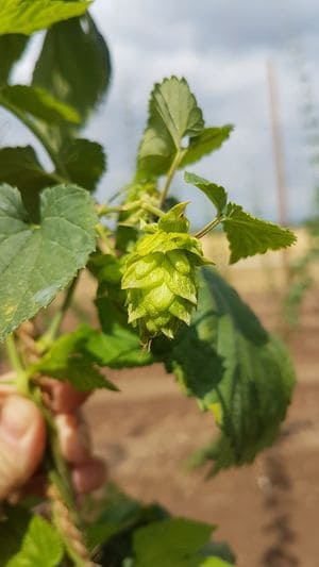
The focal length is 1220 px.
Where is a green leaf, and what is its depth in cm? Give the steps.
Pixel: (232, 373)
Endpoints: (206, 269), (251, 461)
Apparent span = √((251 - 206)² + (461 - 269)²) = 197 px
Real span ≈ 7.7 cm
Distance = focal length · real span / apparent span = 1220 · 7.7 / 197 = 47.7 cm
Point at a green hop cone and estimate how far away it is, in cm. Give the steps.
Pixel: (163, 277)
Endpoints: (148, 343), (179, 203)
Apparent span = √((179 - 148)² + (343 - 203)²) = 143 px
Real span ≈ 4.1 cm
Distance = focal length · real span / apparent span = 1220 · 4.1 / 143 = 35.0 cm
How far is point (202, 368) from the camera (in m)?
0.449
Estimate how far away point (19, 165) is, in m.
0.454
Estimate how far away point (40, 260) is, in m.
0.381
